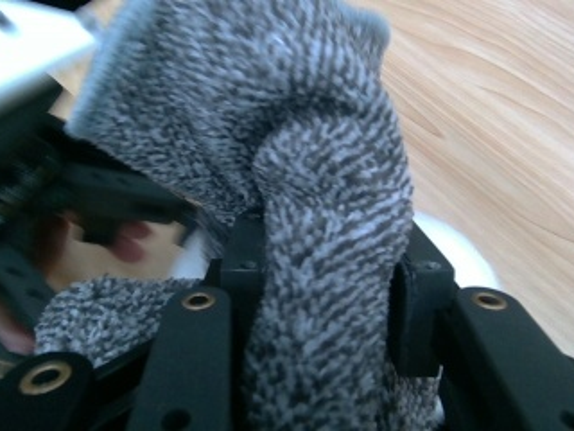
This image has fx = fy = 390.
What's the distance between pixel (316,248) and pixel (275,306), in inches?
0.5 in.
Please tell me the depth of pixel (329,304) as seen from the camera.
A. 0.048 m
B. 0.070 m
B
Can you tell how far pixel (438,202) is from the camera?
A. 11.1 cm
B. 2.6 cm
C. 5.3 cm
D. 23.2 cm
D
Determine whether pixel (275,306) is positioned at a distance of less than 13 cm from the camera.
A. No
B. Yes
B
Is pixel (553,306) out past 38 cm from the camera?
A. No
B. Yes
A
